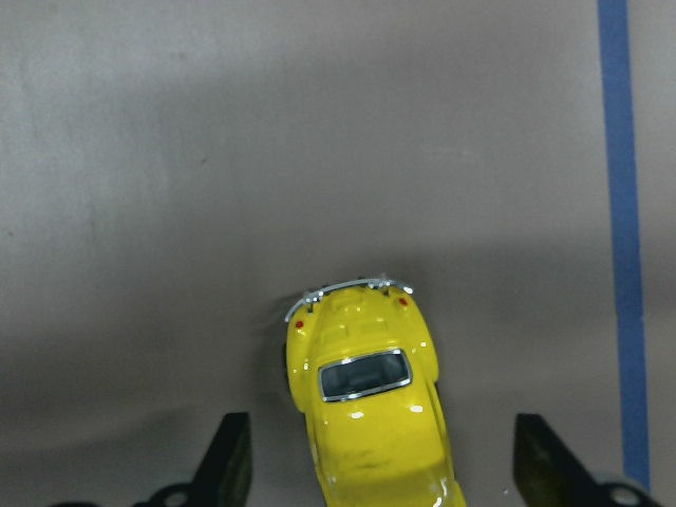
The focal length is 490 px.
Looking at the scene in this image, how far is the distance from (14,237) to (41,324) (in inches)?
1.20

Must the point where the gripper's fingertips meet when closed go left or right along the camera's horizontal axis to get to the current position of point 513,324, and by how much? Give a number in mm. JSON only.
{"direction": "right", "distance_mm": 48}

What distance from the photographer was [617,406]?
0.177m

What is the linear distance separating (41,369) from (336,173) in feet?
0.395

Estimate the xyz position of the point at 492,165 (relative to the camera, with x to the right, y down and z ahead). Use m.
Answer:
(0.051, -0.030, 0.165)

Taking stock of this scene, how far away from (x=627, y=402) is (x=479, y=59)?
13.2 centimetres

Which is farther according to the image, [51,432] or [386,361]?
[51,432]

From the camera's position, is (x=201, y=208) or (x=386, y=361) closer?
(x=386, y=361)

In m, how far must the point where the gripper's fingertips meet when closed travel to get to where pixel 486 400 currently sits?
0.042

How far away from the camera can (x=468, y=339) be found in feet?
0.564

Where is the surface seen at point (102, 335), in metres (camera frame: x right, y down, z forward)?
(-0.081, 0.027, 0.166)

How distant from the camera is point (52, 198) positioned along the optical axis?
0.160 meters

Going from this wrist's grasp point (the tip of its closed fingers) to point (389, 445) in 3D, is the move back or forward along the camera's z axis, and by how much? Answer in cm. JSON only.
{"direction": "back", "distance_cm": 2.3}

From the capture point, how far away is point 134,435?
17.1 cm

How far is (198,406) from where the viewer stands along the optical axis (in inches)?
6.72

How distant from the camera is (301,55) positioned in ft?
0.518

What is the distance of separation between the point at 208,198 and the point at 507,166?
0.100 metres

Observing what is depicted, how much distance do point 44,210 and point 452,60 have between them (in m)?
0.142

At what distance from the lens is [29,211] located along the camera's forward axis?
160 millimetres

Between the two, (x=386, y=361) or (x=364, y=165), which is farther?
(x=364, y=165)

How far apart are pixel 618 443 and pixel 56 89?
0.751 feet

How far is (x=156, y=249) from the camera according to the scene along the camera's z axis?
0.163m

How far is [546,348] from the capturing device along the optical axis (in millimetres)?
173

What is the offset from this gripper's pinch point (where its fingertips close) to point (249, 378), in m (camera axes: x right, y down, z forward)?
(-0.044, -0.015, 0.010)

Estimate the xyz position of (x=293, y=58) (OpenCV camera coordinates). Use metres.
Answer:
(-0.015, -0.063, 0.158)
